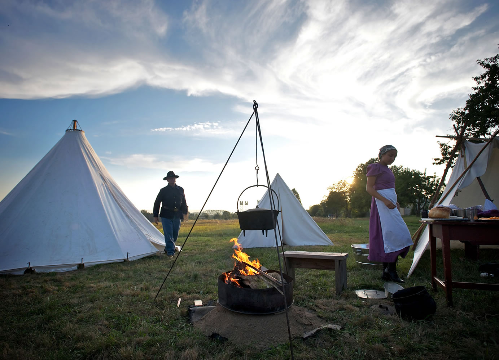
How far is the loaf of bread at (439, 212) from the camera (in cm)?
279.3
